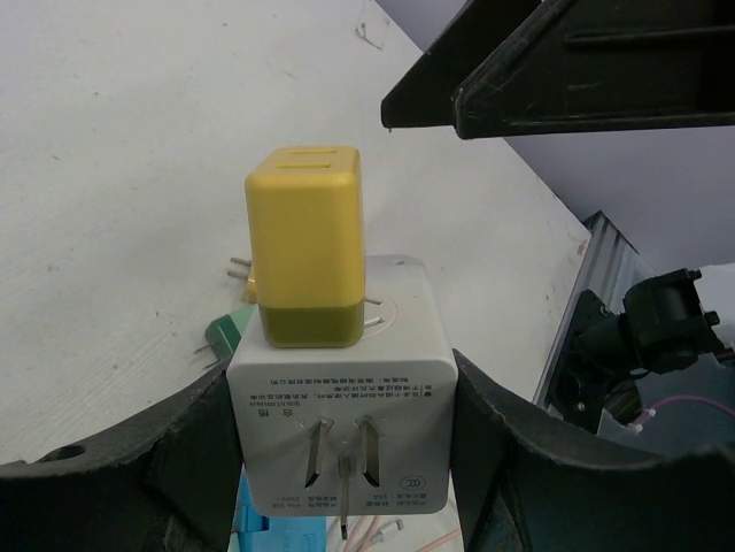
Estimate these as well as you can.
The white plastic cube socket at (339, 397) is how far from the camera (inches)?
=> 4.4 in
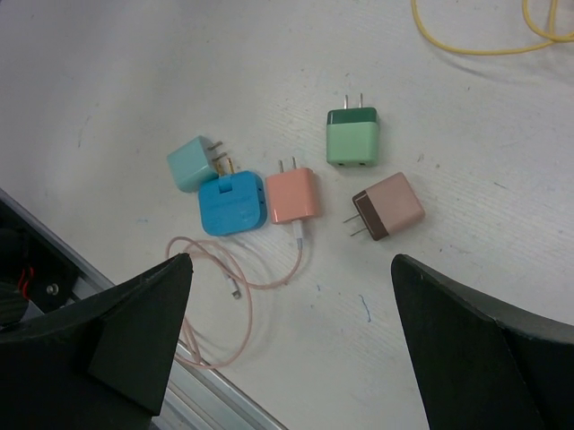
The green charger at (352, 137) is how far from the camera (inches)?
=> 11.2 in
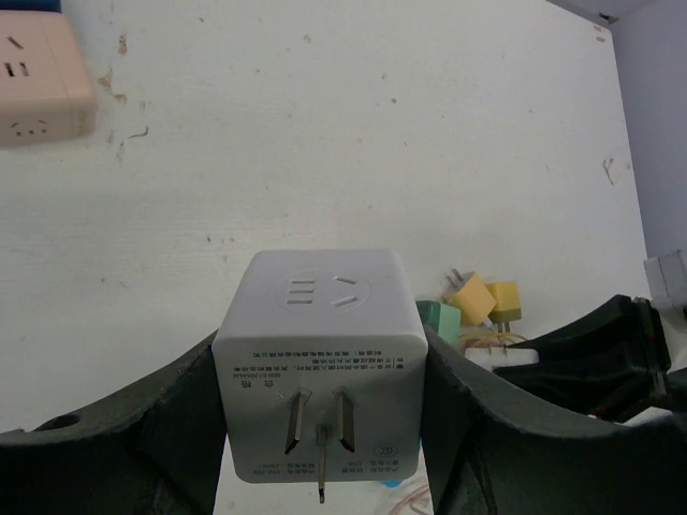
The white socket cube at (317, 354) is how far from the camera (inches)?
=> 4.5 in
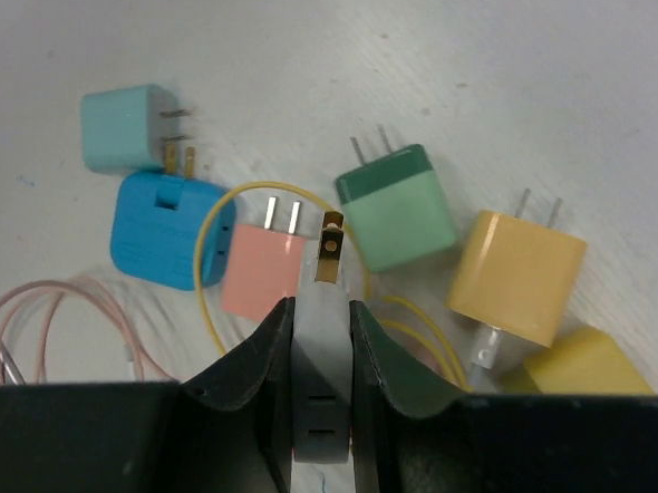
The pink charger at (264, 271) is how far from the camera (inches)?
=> 7.7 in
